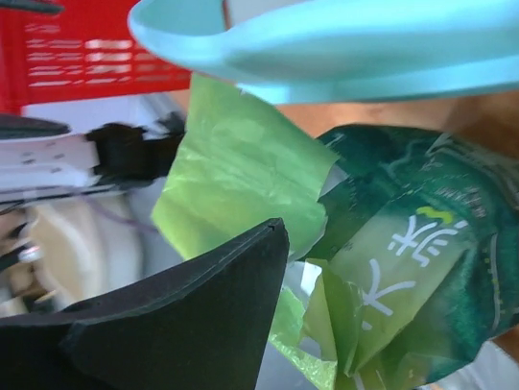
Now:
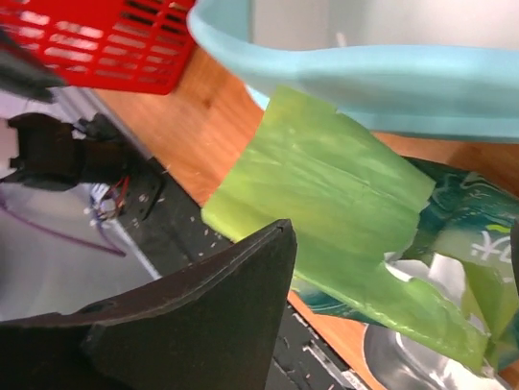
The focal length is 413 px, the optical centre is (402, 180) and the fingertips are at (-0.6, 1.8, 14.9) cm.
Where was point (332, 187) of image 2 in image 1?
[250, 178]
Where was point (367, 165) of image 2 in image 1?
[271, 150]
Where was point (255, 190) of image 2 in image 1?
[189, 190]
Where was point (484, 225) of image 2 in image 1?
[416, 207]
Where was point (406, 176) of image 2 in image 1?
[304, 157]
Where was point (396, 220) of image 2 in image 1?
[304, 209]
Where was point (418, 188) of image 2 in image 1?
[314, 171]
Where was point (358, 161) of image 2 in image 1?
[263, 146]
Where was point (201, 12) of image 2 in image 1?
[138, 13]
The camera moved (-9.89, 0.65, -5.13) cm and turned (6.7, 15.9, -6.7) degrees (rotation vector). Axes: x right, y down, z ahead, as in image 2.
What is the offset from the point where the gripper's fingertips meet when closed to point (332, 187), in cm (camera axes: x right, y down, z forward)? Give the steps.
Match in image 1: (250, 178)
Lens distortion: small
Corrected for the turn = (250, 178) rotated by (-6.7, -15.9, 6.7) degrees = (98, 202)
Parallax in x = 98 - 332 = -234 px
Pixels from centre = 98 - 402 = -304 px
Depth = (focal length * move right - pixels from centre * move ahead) / parallax = (413 * (-9.89) - (-304) * (-5.13)) / (-234) = (-4084.57 - 1559.52) / (-234) = -5644.09 / (-234) = 24.1 cm
Right of the camera = (x - centre x) * depth / focal length = (332 - 402) * 24.1 / 413 = -4.1 cm
Down from the camera = (y - centre y) * depth / focal length = (187 - 180) * 24.1 / 413 = 0.4 cm
Offset = (right, down, depth) - fingertips = (-4.1, 0.4, 24.1) - (-0.6, 1.8, 14.9) = (-3.5, -1.4, 9.2) cm
Between the fingers? no
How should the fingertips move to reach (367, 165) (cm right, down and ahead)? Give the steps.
Match in image 1: (271, 150)
Lens distortion: small
Corrected for the turn = (271, 150) rotated by (-6.7, -15.9, 6.7) degrees = (132, 173)
Parallax in x = 132 - 367 = -235 px
Pixels from centre = 132 - 402 = -270 px
Depth = (focal length * move right - pixels from centre * move ahead) / parallax = (413 * (-9.89) - (-270) * (-5.13)) / (-235) = (-4084.57 - 1385.1) / (-235) = -5469.67 / (-235) = 23.3 cm
Right of the camera = (x - centre x) * depth / focal length = (367 - 402) * 23.3 / 413 = -2.0 cm
Down from the camera = (y - centre y) * depth / focal length = (165 - 180) * 23.3 / 413 = -0.8 cm
Offset = (right, down, depth) - fingertips = (-2.0, -0.8, 23.3) - (-0.6, 1.8, 14.9) = (-1.4, -2.6, 8.4) cm
Between the fingers? no
